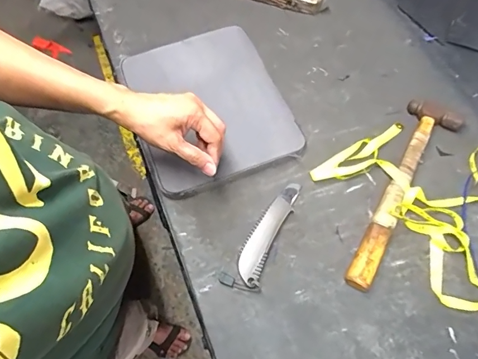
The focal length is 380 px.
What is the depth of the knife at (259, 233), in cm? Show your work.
Opposite edges: (291, 183), (246, 291)
True size across the line of sight ≈ 15.5 cm
Size in the image = √((291 − 246)² + (291 − 183)²) = 117 px
Distance from the camera = focal length × true size ÷ size in the image = 380 × 15.5 ÷ 117 = 50.3 cm
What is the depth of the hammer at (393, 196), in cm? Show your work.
Opposite edges: (445, 107), (345, 281)
True size across the line of sight ≈ 27.3 cm
Size in the image = √((445 − 345)² + (281 − 107)²) = 201 px
Distance from the camera = focal length × true size ÷ size in the image = 380 × 27.3 ÷ 201 = 51.6 cm
